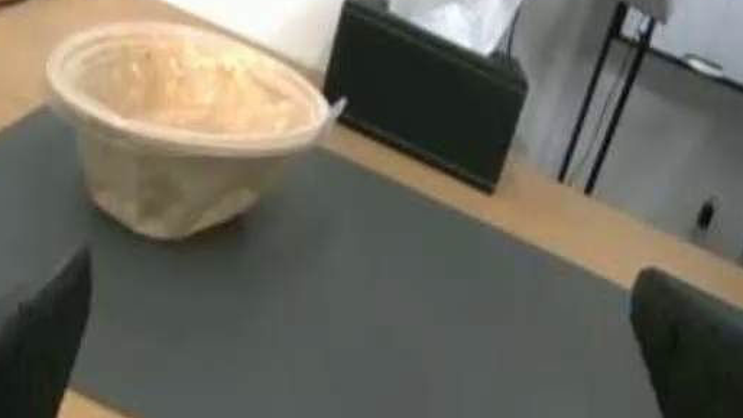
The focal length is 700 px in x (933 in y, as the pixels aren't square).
### Which is closest to the camera between the beige bowl located at column 159, row 162 and the black tissue box located at column 444, row 104?
The beige bowl

### What's the span of the black tissue box located at column 444, row 104 along its longest direction?
Approximately 19 cm

